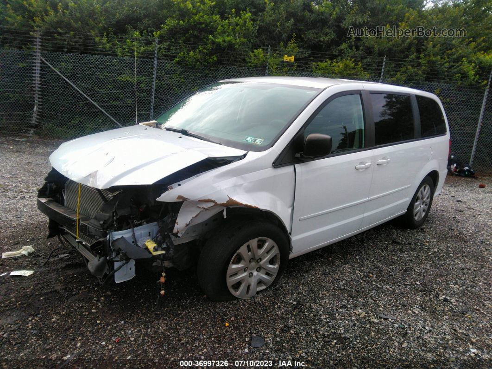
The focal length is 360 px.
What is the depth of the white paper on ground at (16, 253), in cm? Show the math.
Endpoints: (1, 256), (34, 249)
Physical size ≈ 32.7 cm
Apparent size = sqrt((34 - 1)^2 + (256 - 249)^2) = 34 px
Depth = focal length * physical size / apparent size = 360 * 32.7 / 34 = 346.2 cm
